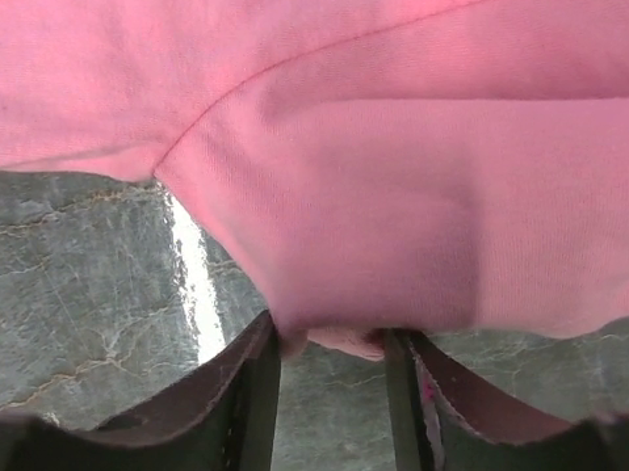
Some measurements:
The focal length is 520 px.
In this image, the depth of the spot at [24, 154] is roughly 0.14 meters.
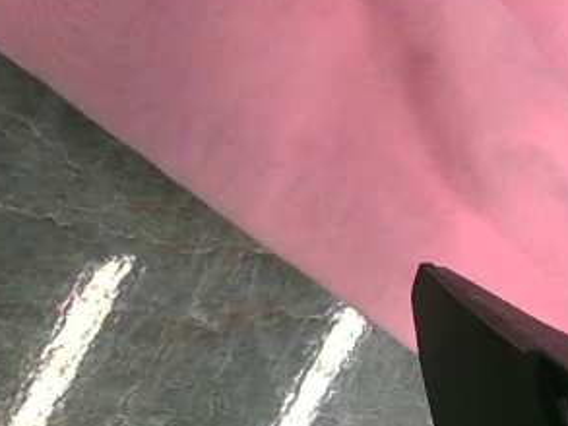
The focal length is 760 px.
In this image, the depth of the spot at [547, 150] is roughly 0.24 meters.
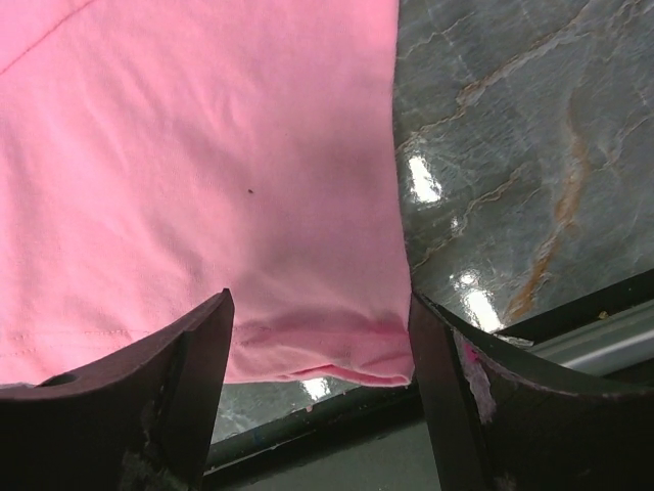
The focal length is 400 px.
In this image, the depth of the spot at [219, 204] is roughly 0.15 meters.
